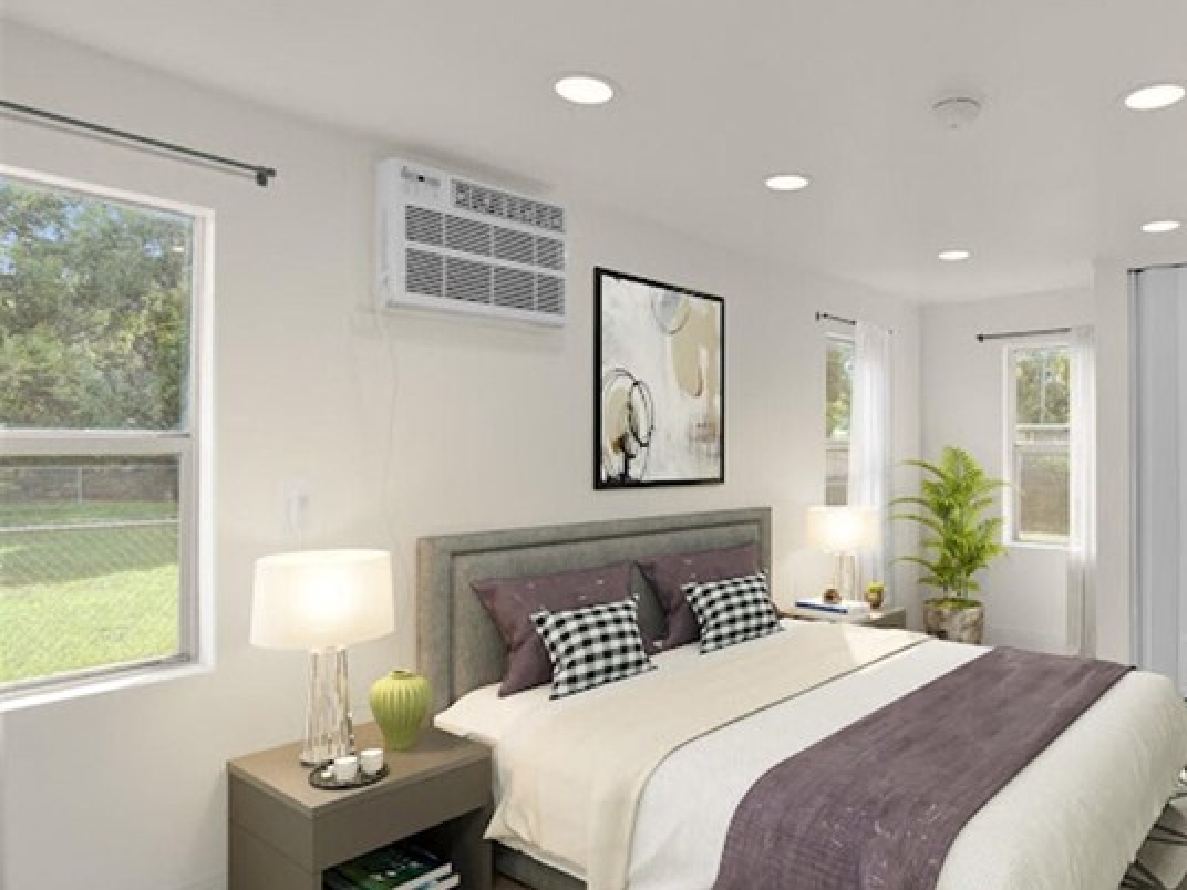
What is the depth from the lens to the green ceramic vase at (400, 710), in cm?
244.7
